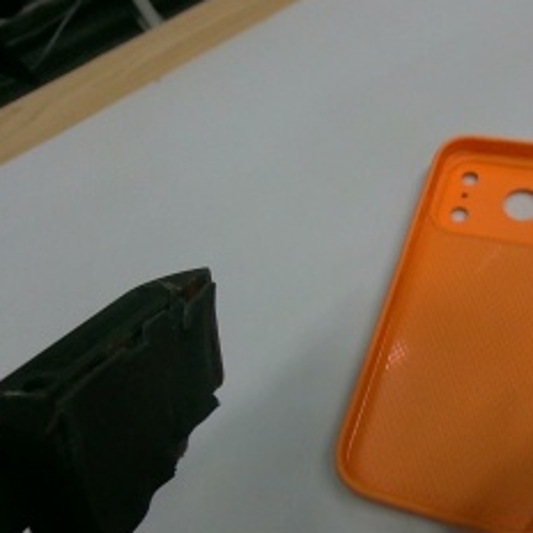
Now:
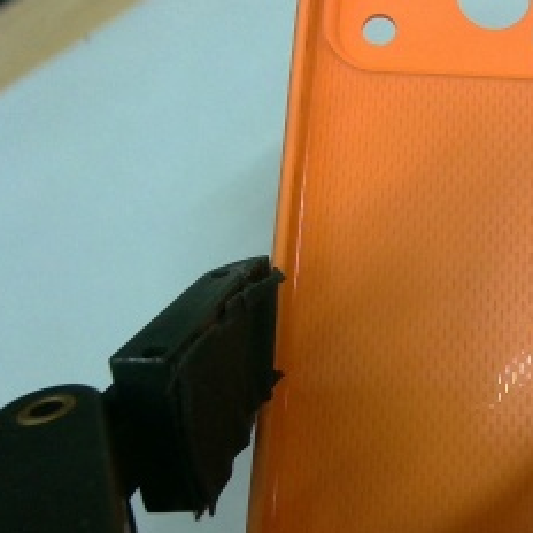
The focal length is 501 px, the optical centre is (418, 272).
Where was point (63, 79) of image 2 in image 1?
[134, 110]
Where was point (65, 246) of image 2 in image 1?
[122, 243]
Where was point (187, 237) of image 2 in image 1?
[234, 235]
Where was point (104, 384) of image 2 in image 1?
hidden
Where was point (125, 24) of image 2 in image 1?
[192, 68]
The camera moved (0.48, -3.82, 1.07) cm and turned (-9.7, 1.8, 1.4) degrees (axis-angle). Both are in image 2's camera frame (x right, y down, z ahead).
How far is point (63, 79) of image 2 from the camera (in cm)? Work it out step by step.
In image 1: (134, 110)
Lens distortion: small
Without the rotation = (134, 110) rotated by (9.7, -1.8, -1.4) degrees = (85, 14)
Parallax in y = 14 - 79 = -65 px
Pixels from centre = 14 - 272 = -258 px
Depth = (focal length * move down - pixels from centre * move ahead) / parallax = (501 * (-3.82) - (-258) * 1.07) / (-65) = (-1913.82 - (-276.06)) / (-65) = -1637.76 / (-65) = 25.2 cm
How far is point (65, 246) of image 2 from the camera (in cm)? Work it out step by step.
In image 1: (122, 243)
Lens distortion: small
Without the rotation = (122, 243) rotated by (9.7, -1.8, -1.4) degrees = (91, 163)
Parallax in y = 163 - 246 = -83 px
Pixels from centre = 163 - 272 = -109 px
Depth = (focal length * move down - pixels from centre * move ahead) / parallax = (501 * (-3.82) - (-109) * 1.07) / (-83) = (-1913.82 - (-116.63)) / (-83) = -1797.19 / (-83) = 21.7 cm
